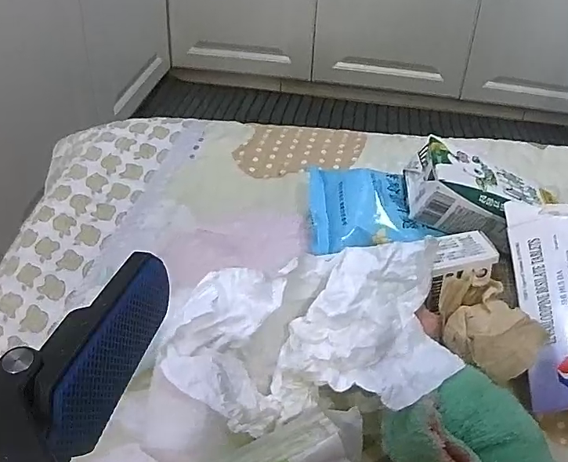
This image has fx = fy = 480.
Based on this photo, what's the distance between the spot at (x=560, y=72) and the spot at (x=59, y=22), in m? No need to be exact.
1.36 m.
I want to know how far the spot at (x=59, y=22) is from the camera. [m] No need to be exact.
0.82 m.
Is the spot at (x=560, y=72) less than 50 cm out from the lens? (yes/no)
No.
